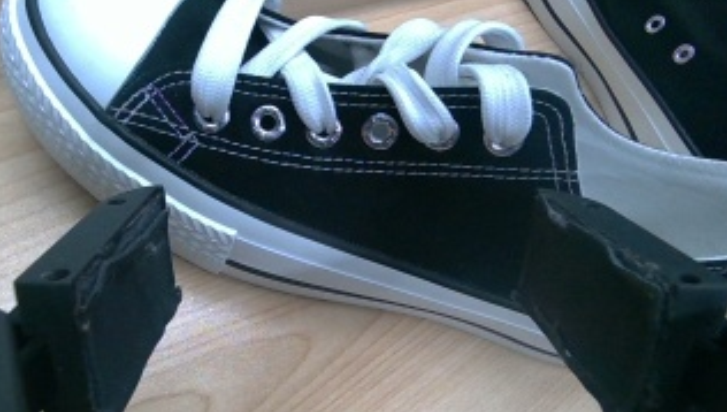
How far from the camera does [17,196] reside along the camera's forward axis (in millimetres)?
145

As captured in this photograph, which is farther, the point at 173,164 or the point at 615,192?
the point at 615,192

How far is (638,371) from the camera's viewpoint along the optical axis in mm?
77

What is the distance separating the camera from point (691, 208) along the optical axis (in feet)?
0.55

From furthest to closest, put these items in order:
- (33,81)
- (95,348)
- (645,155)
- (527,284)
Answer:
(645,155)
(33,81)
(527,284)
(95,348)

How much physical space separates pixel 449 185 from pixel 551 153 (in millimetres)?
27

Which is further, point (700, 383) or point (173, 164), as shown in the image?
point (173, 164)

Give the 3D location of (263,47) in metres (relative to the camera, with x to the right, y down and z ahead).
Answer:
(-0.030, -0.046, 0.145)

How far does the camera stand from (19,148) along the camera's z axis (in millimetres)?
153

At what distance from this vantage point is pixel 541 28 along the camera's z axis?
1.030 feet

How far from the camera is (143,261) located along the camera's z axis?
0.09m

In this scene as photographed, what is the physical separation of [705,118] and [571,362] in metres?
0.20

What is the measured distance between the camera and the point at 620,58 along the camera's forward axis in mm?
274

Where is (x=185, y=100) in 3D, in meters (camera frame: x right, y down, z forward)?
(-0.050, -0.029, 0.135)

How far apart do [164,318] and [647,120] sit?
0.26 meters

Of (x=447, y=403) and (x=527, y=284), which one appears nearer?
(x=527, y=284)

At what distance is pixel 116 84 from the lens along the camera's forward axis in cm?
13.9

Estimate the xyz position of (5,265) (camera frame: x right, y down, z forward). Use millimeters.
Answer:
(-104, 17, 135)

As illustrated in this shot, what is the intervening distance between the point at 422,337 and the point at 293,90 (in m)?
0.10

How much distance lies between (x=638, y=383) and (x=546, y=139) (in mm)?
66

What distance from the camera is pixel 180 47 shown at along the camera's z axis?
0.460ft

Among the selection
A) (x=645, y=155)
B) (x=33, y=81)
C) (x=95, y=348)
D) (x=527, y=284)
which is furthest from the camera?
(x=645, y=155)
